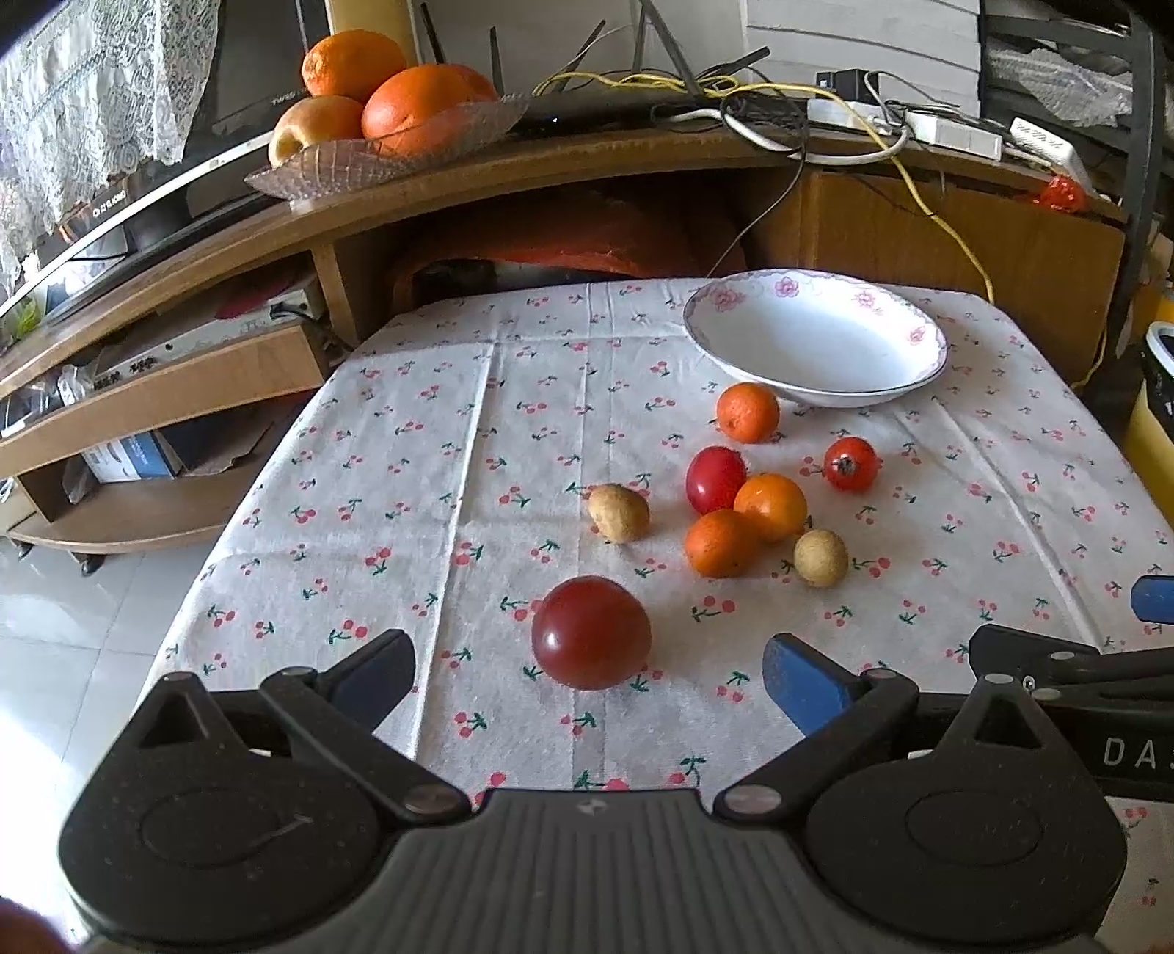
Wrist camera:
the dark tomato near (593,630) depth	17.9 centimeters.
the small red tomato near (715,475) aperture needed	2.6 centimeters.
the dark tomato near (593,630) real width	4.2 centimeters.
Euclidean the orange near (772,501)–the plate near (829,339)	20.6 centimeters.
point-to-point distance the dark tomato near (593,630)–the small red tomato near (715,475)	10.7 centimeters.
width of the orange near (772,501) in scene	3.4 centimeters.
